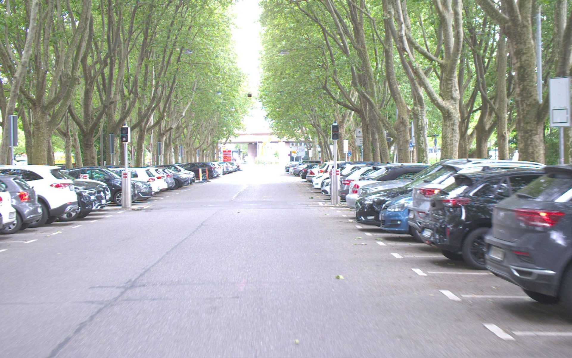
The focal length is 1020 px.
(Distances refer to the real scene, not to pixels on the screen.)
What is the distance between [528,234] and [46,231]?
16595 millimetres

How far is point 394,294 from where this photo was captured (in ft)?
38.5

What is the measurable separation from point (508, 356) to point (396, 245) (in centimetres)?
1059

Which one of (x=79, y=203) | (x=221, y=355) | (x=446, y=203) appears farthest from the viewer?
(x=79, y=203)

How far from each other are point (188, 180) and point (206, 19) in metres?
19.2

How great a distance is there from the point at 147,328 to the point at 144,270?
5159 millimetres

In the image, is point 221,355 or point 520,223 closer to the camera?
point 221,355

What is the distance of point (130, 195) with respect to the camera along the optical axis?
39017 mm

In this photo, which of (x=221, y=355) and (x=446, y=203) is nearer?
(x=221, y=355)

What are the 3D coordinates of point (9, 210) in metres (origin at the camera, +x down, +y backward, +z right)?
(0.75, -21.75, -5.84)

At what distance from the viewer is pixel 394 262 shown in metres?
15.4

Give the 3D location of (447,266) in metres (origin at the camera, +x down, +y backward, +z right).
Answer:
(1.32, -14.89, 2.38)

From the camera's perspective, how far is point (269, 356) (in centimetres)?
795

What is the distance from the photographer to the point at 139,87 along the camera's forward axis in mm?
78979

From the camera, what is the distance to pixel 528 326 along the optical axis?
958 cm

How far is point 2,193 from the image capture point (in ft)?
65.7

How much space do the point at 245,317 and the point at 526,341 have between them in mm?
2720

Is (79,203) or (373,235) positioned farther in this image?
(79,203)

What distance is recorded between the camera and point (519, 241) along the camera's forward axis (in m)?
9.79

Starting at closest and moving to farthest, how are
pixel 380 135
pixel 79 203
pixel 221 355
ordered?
pixel 221 355
pixel 79 203
pixel 380 135

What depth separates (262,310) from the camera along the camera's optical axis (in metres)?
10.4

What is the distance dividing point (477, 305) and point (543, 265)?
1526 millimetres

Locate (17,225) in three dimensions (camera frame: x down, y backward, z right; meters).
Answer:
(1.08, -22.41, -5.86)
